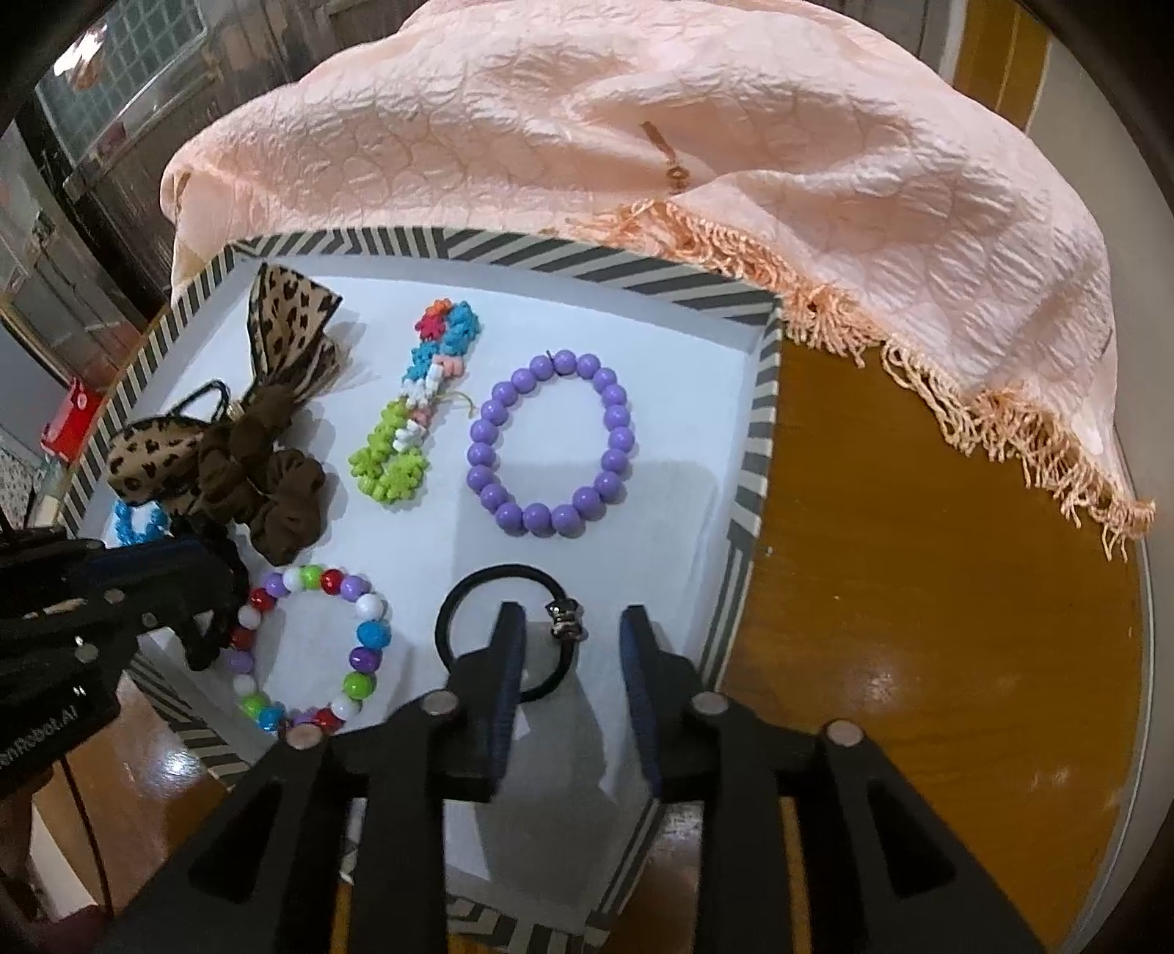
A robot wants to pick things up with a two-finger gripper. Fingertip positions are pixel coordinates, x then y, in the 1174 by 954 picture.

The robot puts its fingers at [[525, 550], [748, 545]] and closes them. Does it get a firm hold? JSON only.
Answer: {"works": false, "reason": "slips"}

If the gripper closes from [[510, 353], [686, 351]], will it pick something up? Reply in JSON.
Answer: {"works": false, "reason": "slips"}

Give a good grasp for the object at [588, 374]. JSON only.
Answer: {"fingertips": [[456, 442], [651, 440]]}

